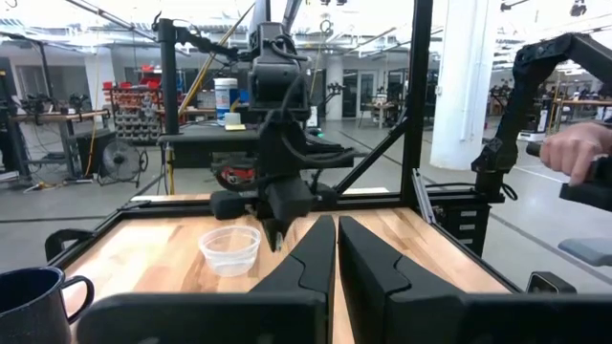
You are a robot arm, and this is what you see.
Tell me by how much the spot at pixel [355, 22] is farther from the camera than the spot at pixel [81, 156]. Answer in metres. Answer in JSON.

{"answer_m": 1.09}

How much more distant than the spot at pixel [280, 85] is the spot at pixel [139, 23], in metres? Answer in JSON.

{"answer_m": 4.07}

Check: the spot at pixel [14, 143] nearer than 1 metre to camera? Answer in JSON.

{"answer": false}

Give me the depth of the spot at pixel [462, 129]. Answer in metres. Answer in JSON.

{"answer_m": 3.52}

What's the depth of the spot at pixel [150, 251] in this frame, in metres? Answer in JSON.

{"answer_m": 0.58}

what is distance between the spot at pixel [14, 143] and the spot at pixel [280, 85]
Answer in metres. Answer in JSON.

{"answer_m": 4.25}

